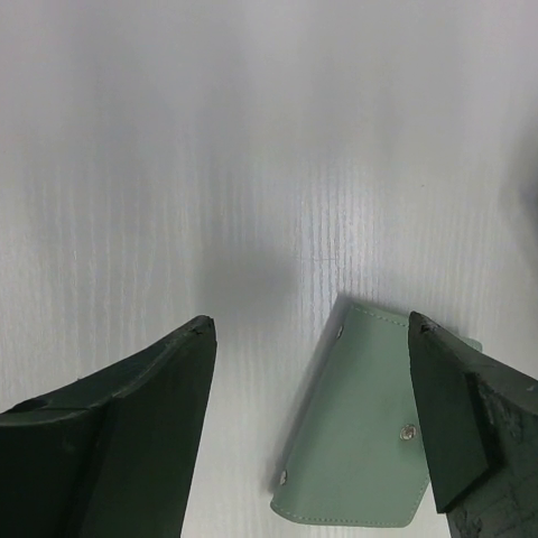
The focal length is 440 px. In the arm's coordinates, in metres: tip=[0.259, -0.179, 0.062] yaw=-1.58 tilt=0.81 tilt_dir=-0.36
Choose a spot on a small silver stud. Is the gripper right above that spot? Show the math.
Small silver stud: at (409, 432)
Spot straight below the gripper: (275, 300)
Offset right in the image: about 0.063 m
Offset up in the image: about -0.068 m
Image right, in the arm's axes = (cos(yaw), sin(yaw)) = (cos(-1.58), sin(-1.58)) = (-0.009, -1.000)
Image up, in the arm's axes = (-sin(yaw), cos(yaw)) = (1.000, -0.009)
Move = offset right * image right + offset up * image up = 0.063 * (-0.009, -1.000) + (-0.068) * (1.000, -0.009) = (-0.069, -0.062) m
New position = tip + move = (0.259, -0.179) + (-0.069, -0.062) = (0.190, -0.241) m
Length of the move = sqrt((-0.069)^2 + (-0.062)^2) = 0.093 m
Lined up (within 0.02 m)? 0.093 >= 0.02, so no
